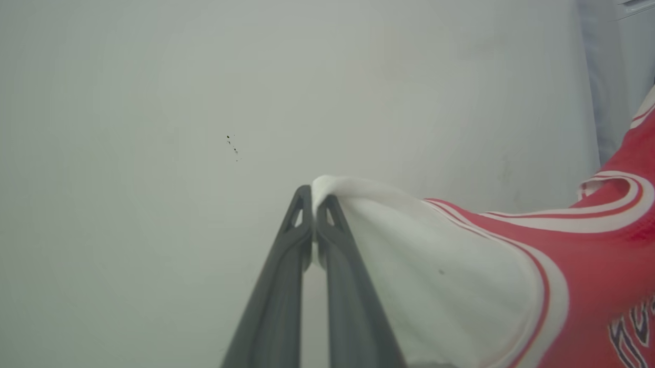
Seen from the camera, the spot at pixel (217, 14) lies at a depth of 43.5cm.
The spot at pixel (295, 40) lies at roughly 48.3cm from the camera.
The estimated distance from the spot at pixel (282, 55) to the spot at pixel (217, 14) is 13.1cm.
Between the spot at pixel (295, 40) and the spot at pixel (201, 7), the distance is 17.4cm.
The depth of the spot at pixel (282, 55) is 47.4cm.
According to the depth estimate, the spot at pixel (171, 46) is 42.3cm from the camera.
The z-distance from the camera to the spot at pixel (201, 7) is 43.1cm.
